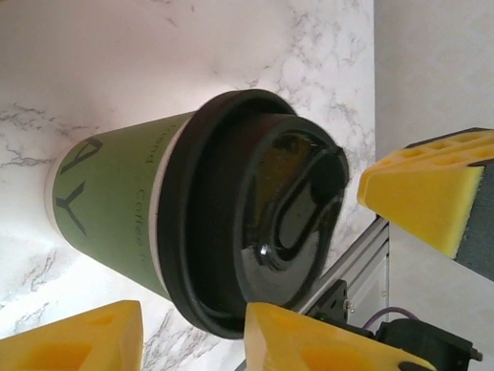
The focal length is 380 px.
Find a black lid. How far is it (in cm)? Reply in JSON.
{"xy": [255, 181], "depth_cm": 11.1}
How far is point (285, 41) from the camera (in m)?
0.341
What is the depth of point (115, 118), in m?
0.215
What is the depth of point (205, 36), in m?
0.263
